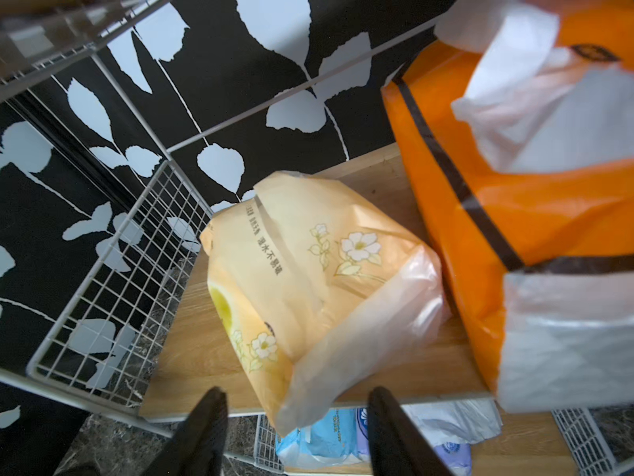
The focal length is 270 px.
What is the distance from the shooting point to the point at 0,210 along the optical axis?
0.414 metres

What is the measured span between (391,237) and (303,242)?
0.130ft

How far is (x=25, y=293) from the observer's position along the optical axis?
1.430 feet

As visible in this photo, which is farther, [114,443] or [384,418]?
[114,443]

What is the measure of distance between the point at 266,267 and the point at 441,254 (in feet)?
0.247

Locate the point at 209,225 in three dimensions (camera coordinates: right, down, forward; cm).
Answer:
(-7.2, -0.8, 17.0)

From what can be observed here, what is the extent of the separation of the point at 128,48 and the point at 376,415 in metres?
0.495

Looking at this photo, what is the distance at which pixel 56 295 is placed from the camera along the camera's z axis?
0.476m

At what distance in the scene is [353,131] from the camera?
0.391m

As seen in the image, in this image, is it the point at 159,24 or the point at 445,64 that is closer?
the point at 445,64

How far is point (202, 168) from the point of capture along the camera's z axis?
497 mm

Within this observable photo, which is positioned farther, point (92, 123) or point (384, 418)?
point (92, 123)

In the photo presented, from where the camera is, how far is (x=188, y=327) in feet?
0.629

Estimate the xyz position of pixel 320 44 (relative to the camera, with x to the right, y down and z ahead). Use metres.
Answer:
(0.002, -0.212, 0.320)

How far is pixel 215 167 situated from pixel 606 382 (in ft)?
1.701

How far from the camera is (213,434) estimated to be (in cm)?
8.4

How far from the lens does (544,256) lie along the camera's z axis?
0.069m

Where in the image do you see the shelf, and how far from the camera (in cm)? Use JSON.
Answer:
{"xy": [178, 349], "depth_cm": 18.1}

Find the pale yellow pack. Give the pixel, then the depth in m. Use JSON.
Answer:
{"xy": [307, 281], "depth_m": 0.117}
